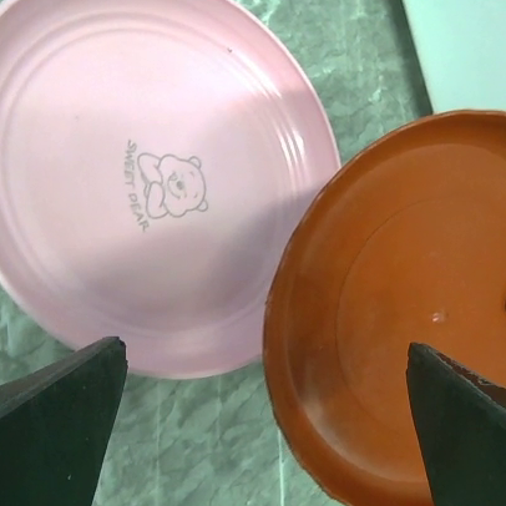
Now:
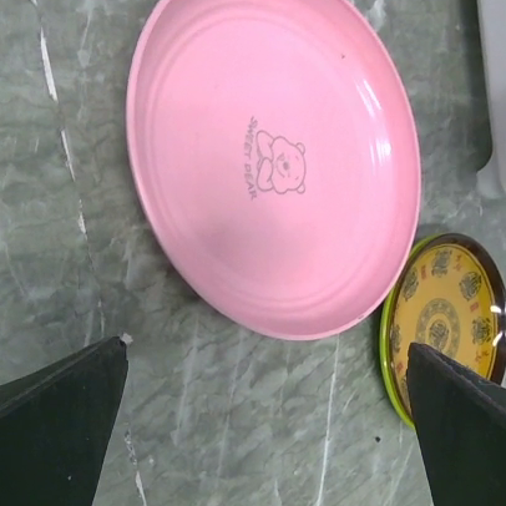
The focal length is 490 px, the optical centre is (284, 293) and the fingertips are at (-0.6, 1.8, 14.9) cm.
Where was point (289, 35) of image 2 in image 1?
[162, 41]
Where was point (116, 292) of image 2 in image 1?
out of view
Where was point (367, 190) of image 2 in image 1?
[283, 190]
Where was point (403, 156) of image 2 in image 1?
[317, 145]
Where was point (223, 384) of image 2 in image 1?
[146, 430]
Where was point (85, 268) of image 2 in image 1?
out of view
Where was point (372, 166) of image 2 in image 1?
[286, 163]
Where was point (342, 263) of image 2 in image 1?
[264, 274]
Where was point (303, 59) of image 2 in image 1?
[183, 64]
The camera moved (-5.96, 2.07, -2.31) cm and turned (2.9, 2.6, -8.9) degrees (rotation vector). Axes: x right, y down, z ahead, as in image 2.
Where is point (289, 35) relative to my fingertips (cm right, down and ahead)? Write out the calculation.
Same point in image 1: (162, 41)
Lens distortion: small
Corrected for the turn = (162, 41) rotated by (-2.9, -2.6, 8.9) degrees = (180, 52)
Shift in x = 180 − 289 = -109 px
Pixels from centre = 180 − 284 = -104 px
Depth = (focal length × move right − pixels from centre × move ahead) / shift = (490 × (-5.96) − (-104) × (-2.31)) / (-109) = (-2920.4 − 240.24) / (-109) = -3160.64 / (-109) = 29.0 cm
Right of the camera = (x − centre x) × depth / focal length = (289 − 284) × 29.0 / 490 = 0.3 cm
Down from the camera = (y − centre y) × depth / focal length = (35 − 293) × 29.0 / 490 = -15.3 cm
From the fingertips = (right, down, depth) − fingertips = (0.3, -15.3, 29.0) − (-0.6, 1.8, 14.9) = (0.9, -17.1, 14.1) cm
Would closing now pinch that exact spot? no
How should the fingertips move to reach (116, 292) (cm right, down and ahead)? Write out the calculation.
Same point in image 1: out of view, so can't triangulate
Depth by eye ≈ 22.6 cm
Right of the camera = (x − centre x) × depth / focal length = (116 − 284) × 22.6 / 490 = -7.7 cm
Down from the camera = (y − centre y) × depth / focal length = (292 − 293) × 22.6 / 490 = 0.0 cm
From the fingertips = (right, down, depth) − fingertips = (-7.7, 0.0, 22.6) − (-0.6, 1.8, 14.9) = (-7.1, -1.8, 7.7) cm
Would closing now pinch that exact spot? no
